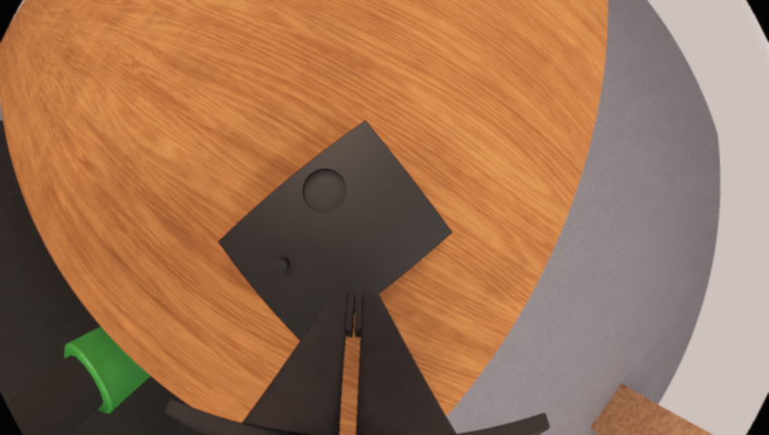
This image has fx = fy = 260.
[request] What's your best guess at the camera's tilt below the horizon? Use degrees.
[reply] 82 degrees.
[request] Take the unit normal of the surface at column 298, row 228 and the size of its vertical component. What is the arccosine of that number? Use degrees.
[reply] 0 degrees.
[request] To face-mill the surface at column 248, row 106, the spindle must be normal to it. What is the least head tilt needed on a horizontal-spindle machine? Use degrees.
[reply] 90 degrees.
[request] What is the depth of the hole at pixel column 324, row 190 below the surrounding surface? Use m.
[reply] 0.005 m.
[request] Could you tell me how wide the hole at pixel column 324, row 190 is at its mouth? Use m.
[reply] 0.023 m.
